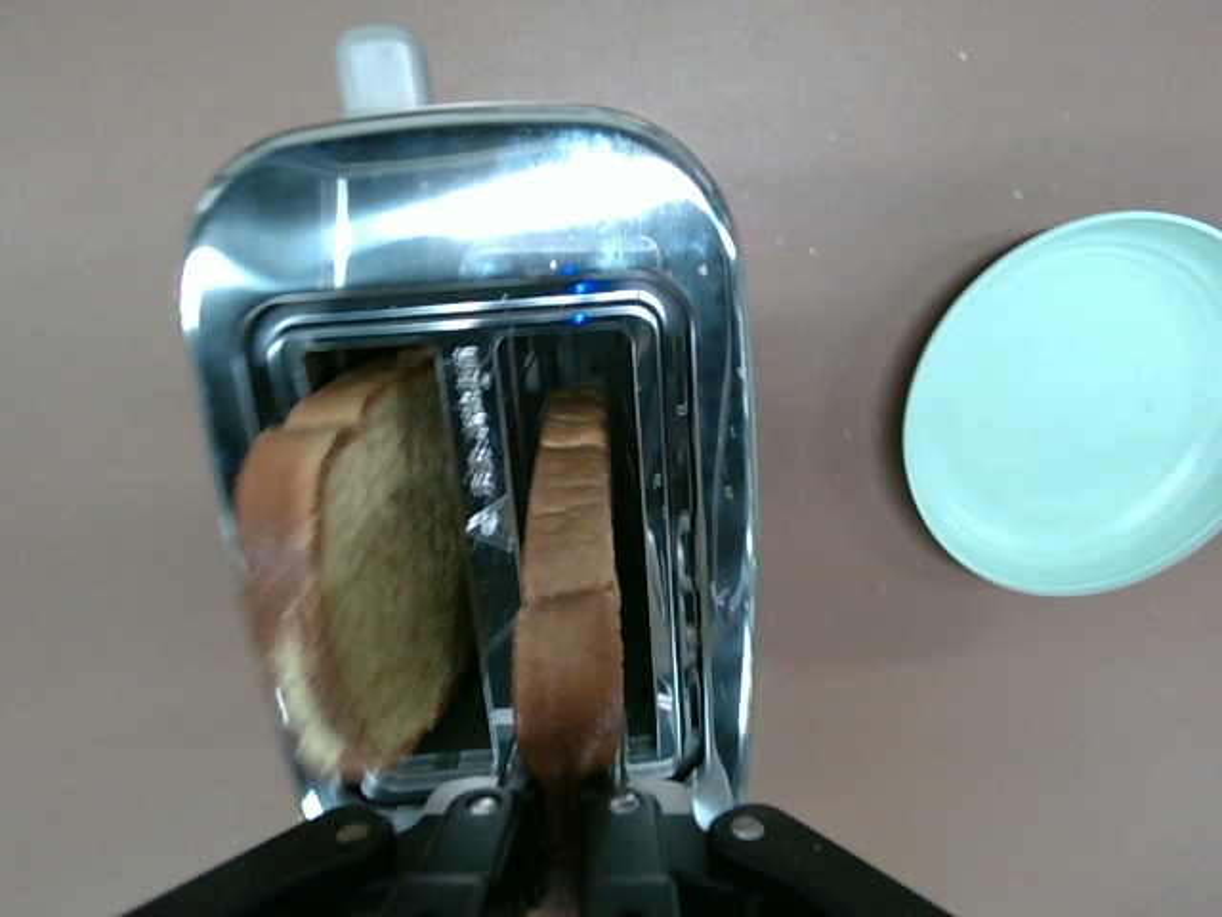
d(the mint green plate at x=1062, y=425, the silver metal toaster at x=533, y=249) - 13.2 inches.
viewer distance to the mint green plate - 15.4 inches.
